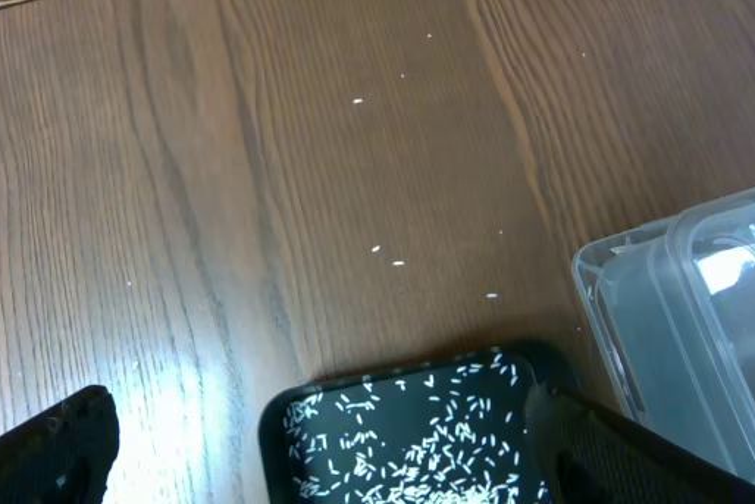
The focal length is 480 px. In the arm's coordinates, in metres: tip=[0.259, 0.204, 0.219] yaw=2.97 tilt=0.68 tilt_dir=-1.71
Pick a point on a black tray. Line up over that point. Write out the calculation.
Black tray: pixel (397, 413)
Spot straight below the gripper: (325, 365)
Gap right in the picture ≈ 0.047 m
Gap up in the picture ≈ -0.030 m
Picture right, in the arm's axes = (cos(yaw), sin(yaw)) = (cos(2.97), sin(2.97)) = (-0.985, 0.171)
Picture up, in the arm's axes = (-sin(yaw), cos(yaw)) = (-0.171, -0.985)
Move = gap right × picture right + gap up × picture up = 0.047 × (-0.985, 0.171) + (-0.030) × (-0.171, -0.985) = (-0.041, 0.038) m
Target = tip + move = (0.259, 0.204) + (-0.041, 0.038) = (0.218, 0.242) m
Distance to move = √((-0.041)² + 0.038²) = 0.056 m
Lined up before the move (within 0.02 m)? 0.056 ≥ 0.02, so no
